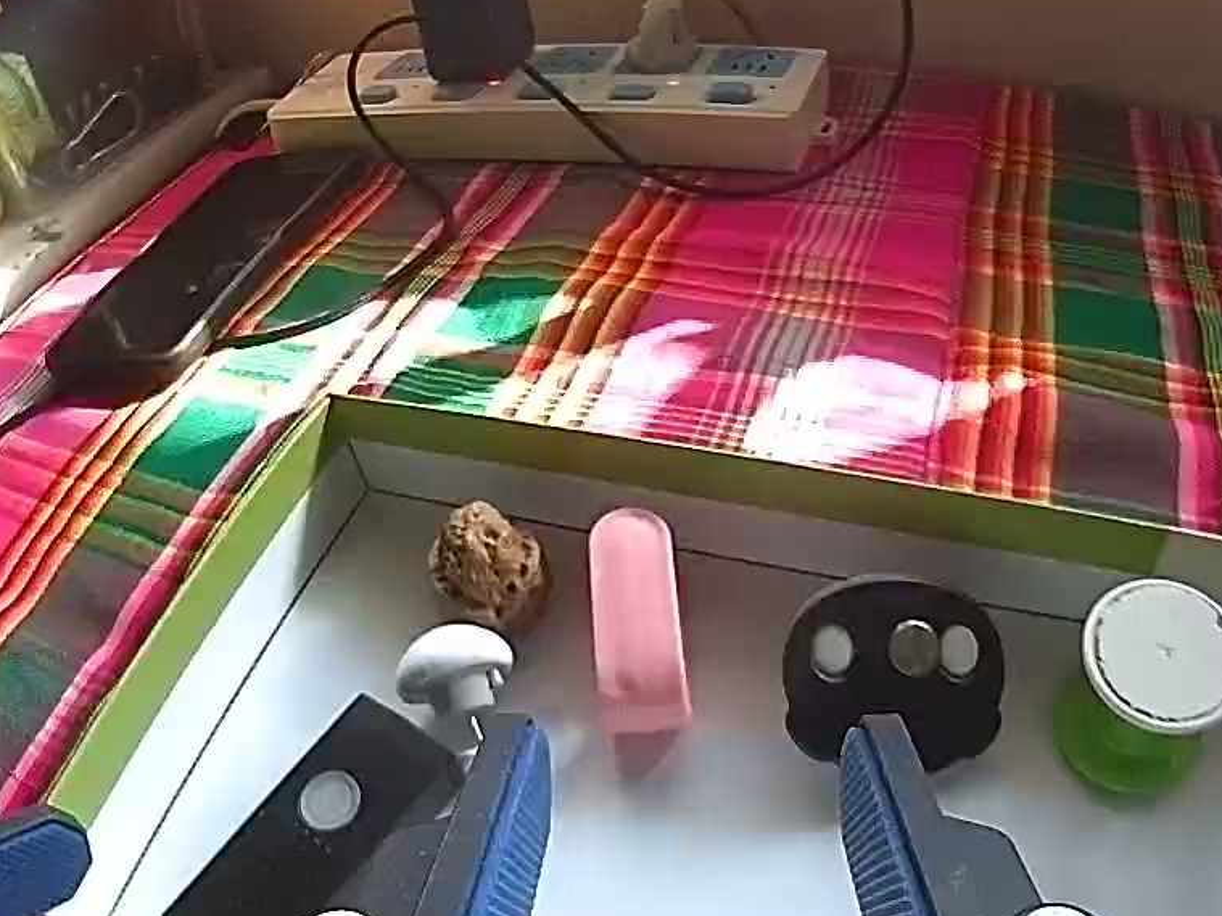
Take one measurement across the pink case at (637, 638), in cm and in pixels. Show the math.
Actual size ~ 4.9 cm
Edges: (621, 510), (649, 733)
Apparent size = sqrt((649 - 621)**2 + (733 - 510)**2) = 225 px
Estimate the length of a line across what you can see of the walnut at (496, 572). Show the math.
Actual size ~ 2.8 cm
Edges: (434, 541), (548, 598)
Apparent size = sqrt((548 - 434)**2 + (598 - 541)**2) = 127 px
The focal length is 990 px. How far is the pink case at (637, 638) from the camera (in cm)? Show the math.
Distance from the camera = focal length * actual size / apparent size = 990 * 4.9 / 225 = 21.6 cm
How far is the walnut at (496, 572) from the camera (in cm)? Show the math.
Distance from the camera = focal length * actual size / apparent size = 990 * 2.8 / 127 = 21.8 cm
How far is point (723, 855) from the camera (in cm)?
18.8
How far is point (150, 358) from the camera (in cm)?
30.6
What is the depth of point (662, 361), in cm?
29.5
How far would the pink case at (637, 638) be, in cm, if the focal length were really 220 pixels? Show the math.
Distance from the camera = focal length * actual size / apparent size = 220 * 4.9 / 225 = 4.8 cm
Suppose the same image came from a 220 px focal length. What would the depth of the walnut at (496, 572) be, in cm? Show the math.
Distance from the camera = focal length * actual size / apparent size = 220 * 2.8 / 127 = 4.9 cm
